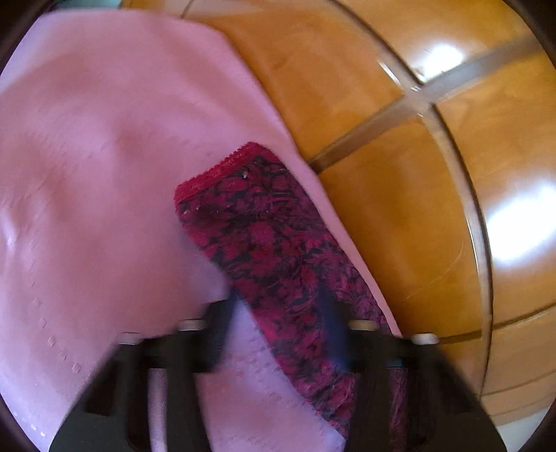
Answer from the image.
Operator: Could you work out the distance between pixel (150, 89) and pixel (107, 281), in millimetres? A rough figure will do. Reply in plain English.
Robot: approx 131 millimeters
Operator: Not the pixel distance, the real one: how far is pixel (343, 120) from pixel (227, 87), in millimetres? A rough figure will do. Reply in plain English.
Robot: Approximately 151 millimeters.
Operator: How far does the camera sit from pixel (439, 312), in millimetres? A rough figure will do. Reply in plain English.
Robot: Approximately 279 millimeters.
Operator: Between pixel (377, 260) and pixel (307, 292), how far is it, in millimetres? A rough figure will do. Reply in plain English.
Robot: Straight line: 225 millimeters.
Operator: What is the distance between the camera and pixel (150, 89), in millimetres? A rough figure will do. Reply in plain English.
Robot: About 108 millimeters from the camera.
Operator: What depth would a depth sensor at the camera report for pixel (377, 260), in millimetres? A rough figure will do. Reply in plain English.
Robot: About 304 millimeters from the camera.
